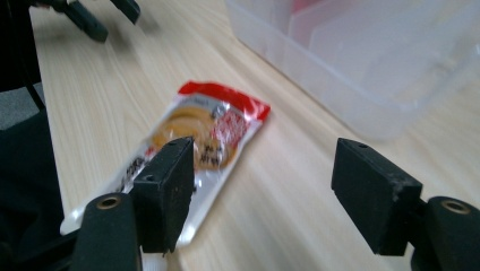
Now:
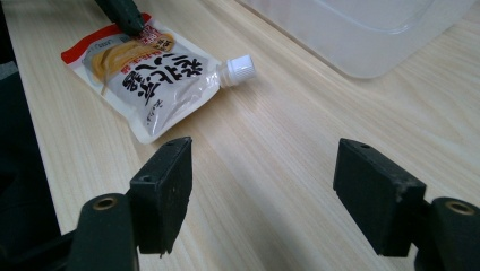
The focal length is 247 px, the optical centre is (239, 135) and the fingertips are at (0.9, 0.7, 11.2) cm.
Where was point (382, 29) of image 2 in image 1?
[393, 104]
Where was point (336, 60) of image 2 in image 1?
[349, 119]
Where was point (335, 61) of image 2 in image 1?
[347, 119]
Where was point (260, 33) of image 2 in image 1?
[274, 84]
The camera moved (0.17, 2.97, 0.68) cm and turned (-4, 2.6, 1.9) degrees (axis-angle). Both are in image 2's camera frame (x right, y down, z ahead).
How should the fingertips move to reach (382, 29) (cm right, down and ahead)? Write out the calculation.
Same point in image 1: (393, 104)
Lens distortion: small
Corrected for the turn = (393, 104) rotated by (4, -2.6, -1.9) degrees = (378, 83)
Disparity in y = 83 - 29 = 54 px
Pixels from centre = 83 - 135 = -52 px
Depth = (focal length · move down - pixels from centre · move ahead) / disparity = (247 · 2.97 - (-52) · 0.68) / 54 = (733.59 - (-35.36)) / 54 = 768.95 / 54 = 14.2 cm
Right of the camera = (x - centre x) · depth / focal length = (382 - 239) · 14.2 / 247 = 8.2 cm
Down from the camera = (y - centre y) · depth / focal length = (29 - 135) · 14.2 / 247 = -6.1 cm
Offset = (right, down, depth) - fingertips = (8.2, -6.1, 14.2) - (0.9, 0.7, 11.2) = (7.3, -6.8, 3.0) cm
Between the fingers? no
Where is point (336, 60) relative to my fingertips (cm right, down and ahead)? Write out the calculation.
Same point in image 1: (349, 119)
Lens distortion: small
Corrected for the turn = (349, 119) rotated by (4, -2.6, -1.9) degrees = (336, 99)
Disparity in y = 99 - 60 = 39 px
Pixels from centre = 99 - 135 = -36 px
Depth = (focal length · move down - pixels from centre · move ahead) / disparity = (247 · 2.97 - (-36) · 0.68) / 39 = (733.59 - (-24.48)) / 39 = 758.07 / 39 = 19.4 cm
Right of the camera = (x - centre x) · depth / focal length = (336 - 239) · 19.4 / 247 = 7.6 cm
Down from the camera = (y - centre y) · depth / focal length = (60 - 135) · 19.4 / 247 = -5.9 cm
Offset = (right, down, depth) - fingertips = (7.6, -5.9, 19.4) - (0.9, 0.7, 11.2) = (6.7, -6.6, 8.2) cm
Between the fingers? no
